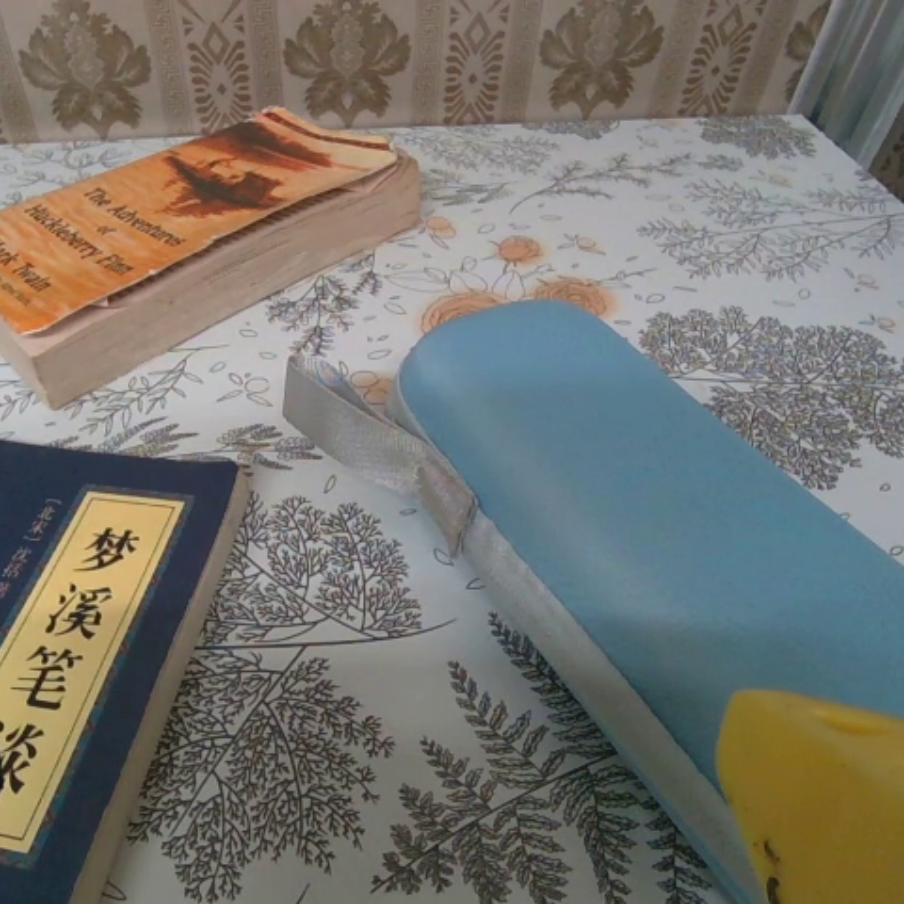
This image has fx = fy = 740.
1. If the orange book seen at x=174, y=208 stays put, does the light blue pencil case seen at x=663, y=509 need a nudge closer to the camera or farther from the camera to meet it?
farther
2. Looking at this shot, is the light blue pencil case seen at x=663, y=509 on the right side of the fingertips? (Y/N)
Y
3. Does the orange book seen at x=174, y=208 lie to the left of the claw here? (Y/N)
Y
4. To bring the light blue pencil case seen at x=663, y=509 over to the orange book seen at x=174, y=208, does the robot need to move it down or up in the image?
up
